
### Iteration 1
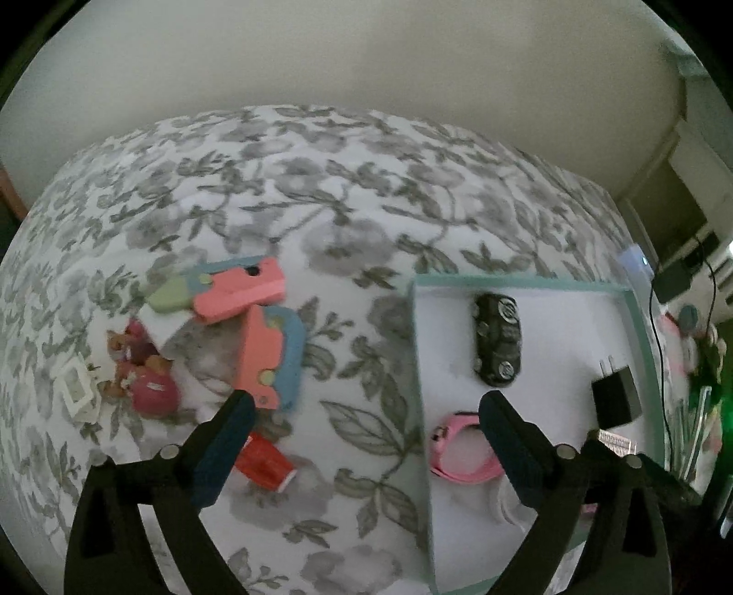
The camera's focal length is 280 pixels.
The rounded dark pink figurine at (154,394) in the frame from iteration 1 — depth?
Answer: 139 mm
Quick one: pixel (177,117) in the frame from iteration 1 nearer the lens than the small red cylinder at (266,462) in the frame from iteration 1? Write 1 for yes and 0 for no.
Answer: 0

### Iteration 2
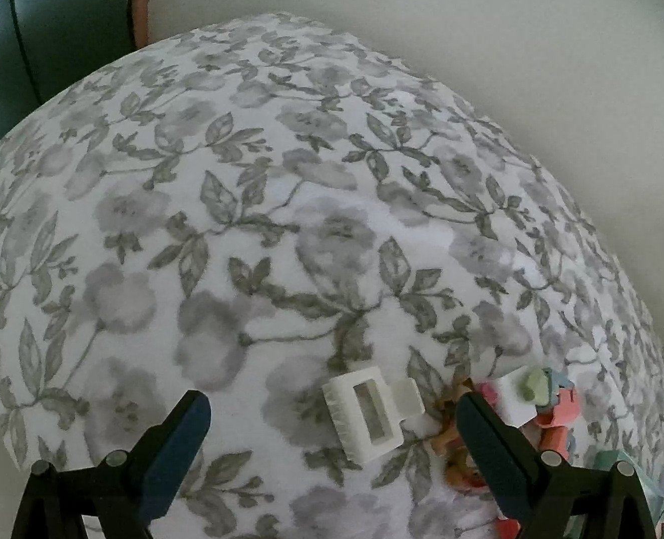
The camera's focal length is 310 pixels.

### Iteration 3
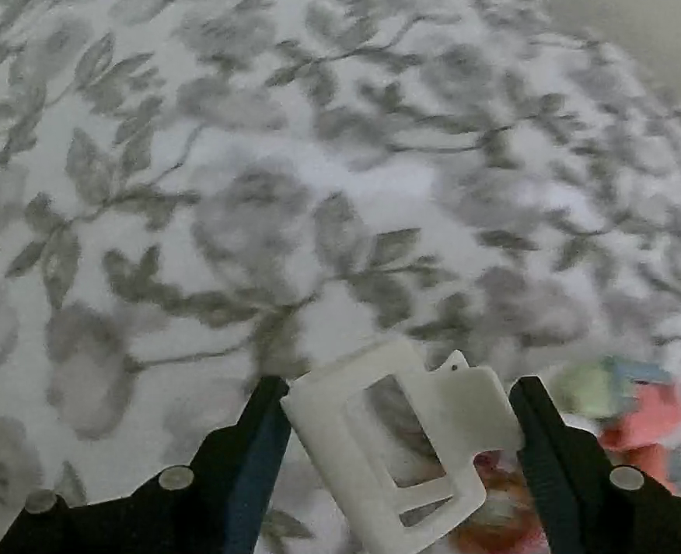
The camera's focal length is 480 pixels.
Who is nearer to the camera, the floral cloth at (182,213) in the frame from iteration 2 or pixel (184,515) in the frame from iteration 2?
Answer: pixel (184,515) in the frame from iteration 2
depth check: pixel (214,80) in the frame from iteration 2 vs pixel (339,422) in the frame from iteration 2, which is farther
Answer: pixel (214,80) in the frame from iteration 2
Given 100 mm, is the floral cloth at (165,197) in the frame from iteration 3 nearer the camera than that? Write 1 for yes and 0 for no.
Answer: 0
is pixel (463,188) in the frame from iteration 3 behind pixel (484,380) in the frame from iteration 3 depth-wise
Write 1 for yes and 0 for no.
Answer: 1
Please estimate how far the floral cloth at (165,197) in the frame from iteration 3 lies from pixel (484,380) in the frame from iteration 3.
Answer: 191 mm
